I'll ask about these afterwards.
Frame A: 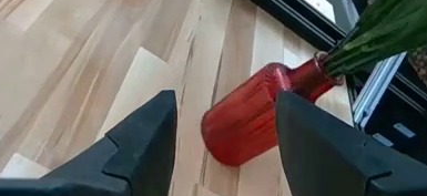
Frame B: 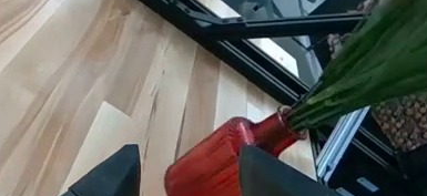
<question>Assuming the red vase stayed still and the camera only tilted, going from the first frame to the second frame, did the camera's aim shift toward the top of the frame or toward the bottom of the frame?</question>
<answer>toward the top of the frame</answer>
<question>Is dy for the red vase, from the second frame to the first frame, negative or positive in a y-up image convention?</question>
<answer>positive</answer>
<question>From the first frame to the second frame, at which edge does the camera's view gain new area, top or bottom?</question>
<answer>top</answer>
